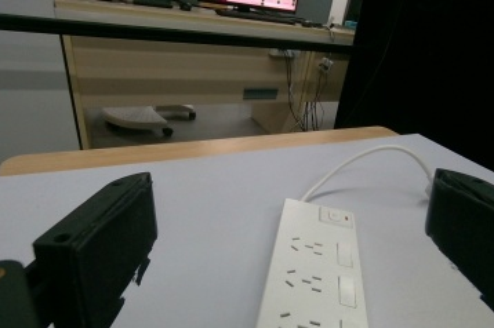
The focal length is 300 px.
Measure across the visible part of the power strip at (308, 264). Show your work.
Real size: about 8.7 cm
Endpoints: (271, 264), (359, 264)
Size in pixels = 359 - 271 = 88 px
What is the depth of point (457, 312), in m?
0.28
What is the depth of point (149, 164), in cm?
43.6
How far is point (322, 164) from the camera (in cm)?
50.7
